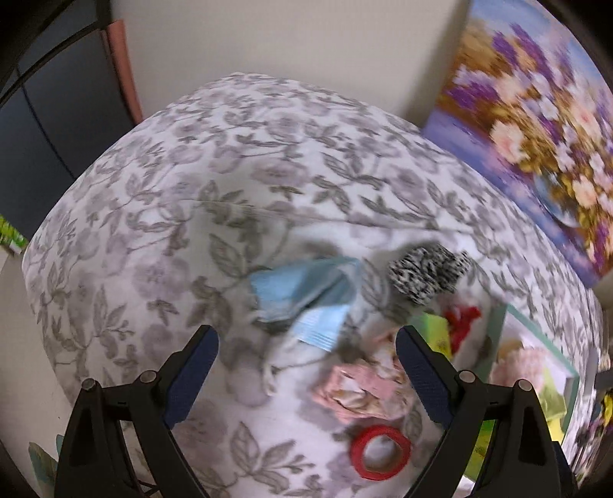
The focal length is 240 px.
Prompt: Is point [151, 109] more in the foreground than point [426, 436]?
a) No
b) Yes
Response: a

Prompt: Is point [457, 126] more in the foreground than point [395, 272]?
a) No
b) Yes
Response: a

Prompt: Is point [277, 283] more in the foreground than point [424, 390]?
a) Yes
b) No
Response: b

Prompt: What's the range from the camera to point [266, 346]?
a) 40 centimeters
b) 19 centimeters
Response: b

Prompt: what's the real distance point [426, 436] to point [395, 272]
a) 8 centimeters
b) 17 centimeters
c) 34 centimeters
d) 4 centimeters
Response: b

